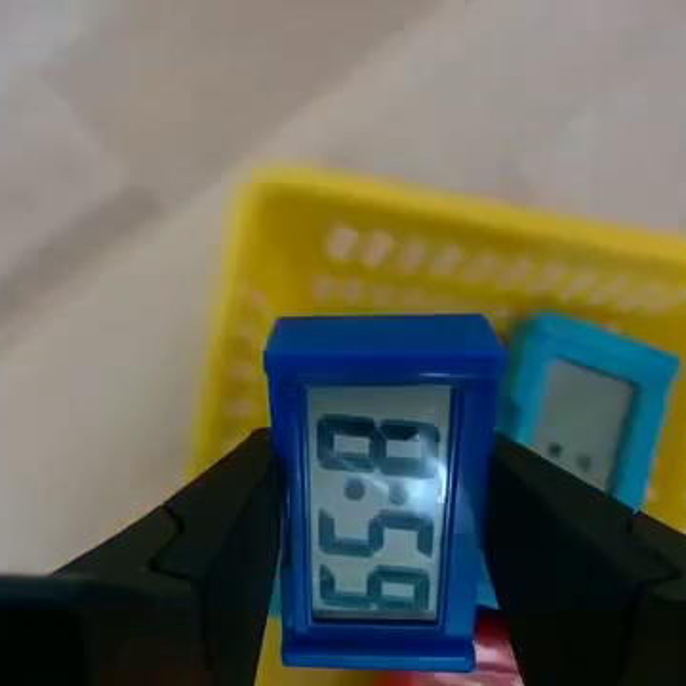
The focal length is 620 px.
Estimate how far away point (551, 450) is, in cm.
13.2
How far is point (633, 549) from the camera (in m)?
0.064
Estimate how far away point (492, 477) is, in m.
0.091
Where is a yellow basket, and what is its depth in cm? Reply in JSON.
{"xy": [364, 235], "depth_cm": 11.7}
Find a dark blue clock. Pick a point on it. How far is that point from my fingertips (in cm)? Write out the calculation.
Where the fingertips would meet: at (375, 457), depth ≈ 11.0 cm
Dark blue clock: at (382, 380), depth ≈ 8.8 cm
Ahead = object depth - fingertip depth = 8.8 - 11.0 = -2.2 cm
Right of the fingertips ≈ -0.1 cm
Down from the fingertips ≈ -1.5 cm
Straight-line distance = sqrt(ahead^2 + right^2 + down^2) = sqrt((-2.2)^2 + (-0.1)^2 + (-1.5)^2) = 2.7 cm
